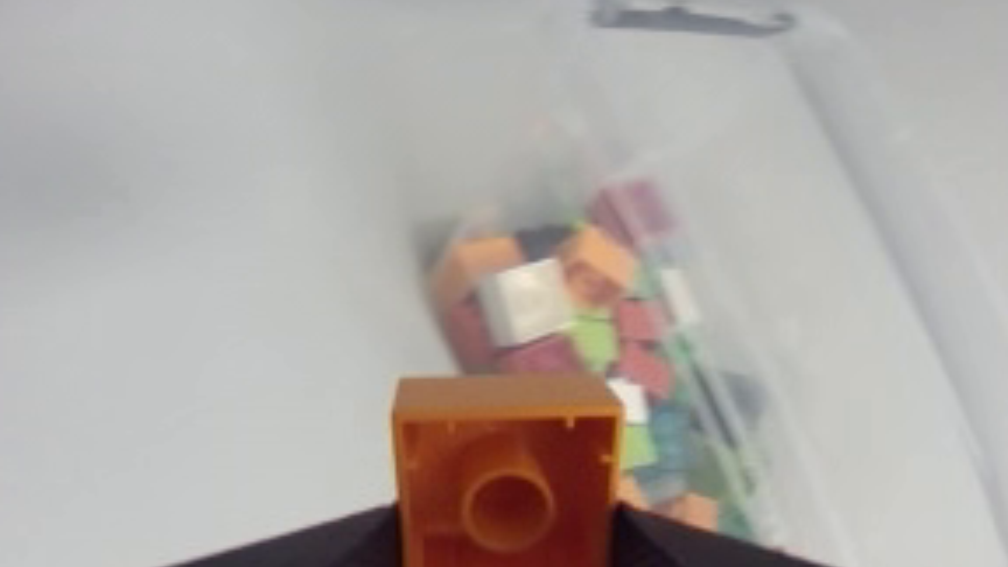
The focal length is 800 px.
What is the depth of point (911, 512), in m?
0.50
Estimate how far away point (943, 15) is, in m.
0.55
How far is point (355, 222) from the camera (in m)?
0.38
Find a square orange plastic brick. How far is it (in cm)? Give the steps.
Location: (505, 439)
Edge pixels: (400, 495), (610, 495)
Size in the image = 610 - 400 = 210 px
True size ~ 3.0 cm
Depth = focal length * true size / size in the image = 800 * 3.0 / 210 = 11.4 cm
